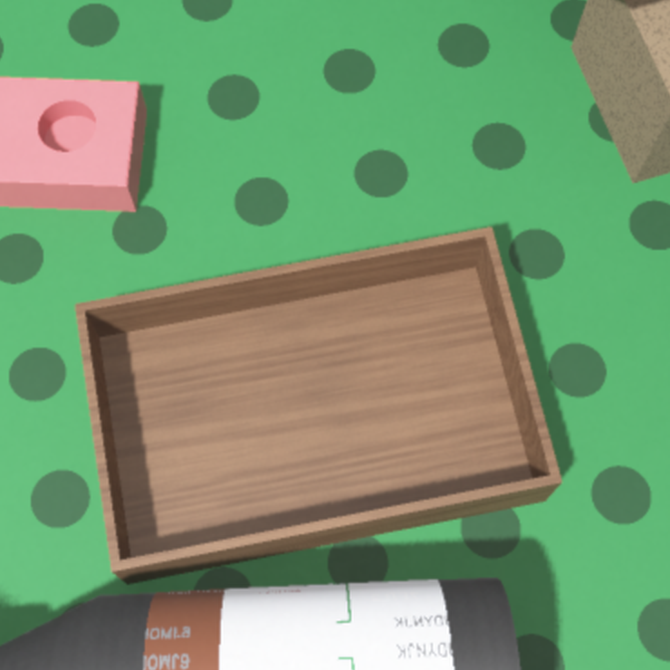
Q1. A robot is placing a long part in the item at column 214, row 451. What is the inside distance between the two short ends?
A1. Roughly 11.4 cm

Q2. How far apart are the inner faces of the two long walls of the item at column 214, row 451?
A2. Roughly 7.0 cm

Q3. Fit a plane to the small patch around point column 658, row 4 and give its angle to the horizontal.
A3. Roughly 0°

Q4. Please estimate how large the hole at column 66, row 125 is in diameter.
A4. Roughly 1.8 cm

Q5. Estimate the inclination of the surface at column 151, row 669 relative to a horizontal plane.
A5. Roughly 13°

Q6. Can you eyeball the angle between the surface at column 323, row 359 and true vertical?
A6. Roughly 90°

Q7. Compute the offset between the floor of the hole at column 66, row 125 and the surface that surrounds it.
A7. Roughly 0.9 cm

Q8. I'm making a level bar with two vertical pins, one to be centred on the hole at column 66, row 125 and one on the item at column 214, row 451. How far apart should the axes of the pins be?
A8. Roughly 11.3 cm

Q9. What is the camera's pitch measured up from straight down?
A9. Roughly 21°

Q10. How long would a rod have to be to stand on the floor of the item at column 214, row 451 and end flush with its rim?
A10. Roughly 2.1 cm

